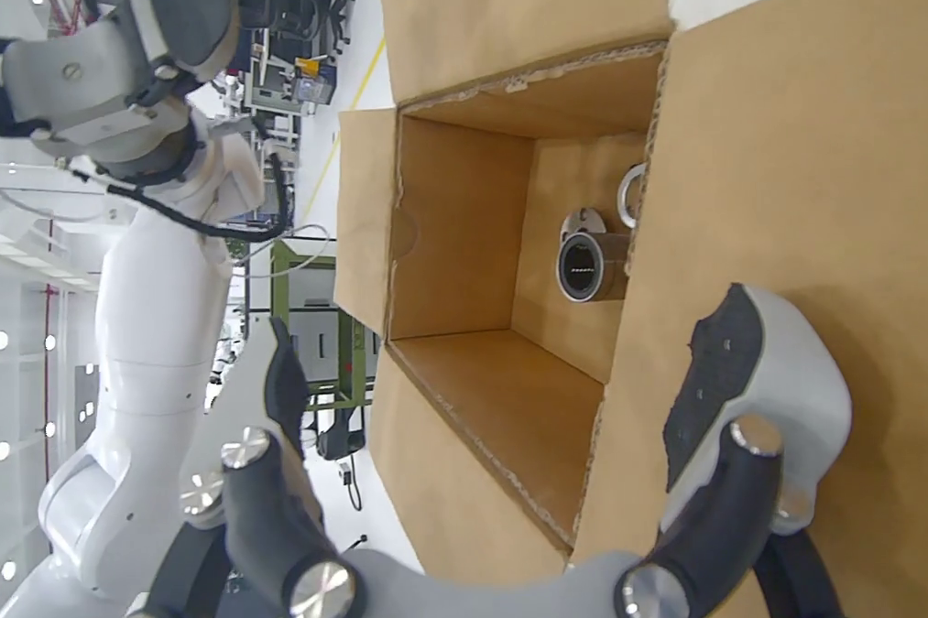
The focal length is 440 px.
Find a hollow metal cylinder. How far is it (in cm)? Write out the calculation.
Position in the image: (589, 268)
Opposite edges: (593, 233), (593, 301)
Size in the image = 301 − 233 = 68 px
Actual size ≈ 4.9 cm
Distance from the camera = focal length × actual size ÷ size in the image = 440 × 4.9 ÷ 68 = 31.7 cm
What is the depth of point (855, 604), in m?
0.100
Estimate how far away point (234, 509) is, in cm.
6.8
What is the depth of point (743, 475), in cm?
6.5
